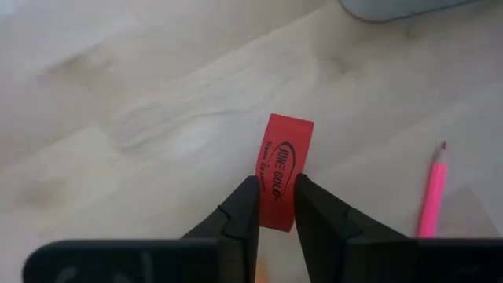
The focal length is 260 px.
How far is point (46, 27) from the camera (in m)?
0.166
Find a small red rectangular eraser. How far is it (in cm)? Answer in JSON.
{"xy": [278, 182], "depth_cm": 10.3}
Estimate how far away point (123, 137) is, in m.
0.157
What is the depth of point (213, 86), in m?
0.159
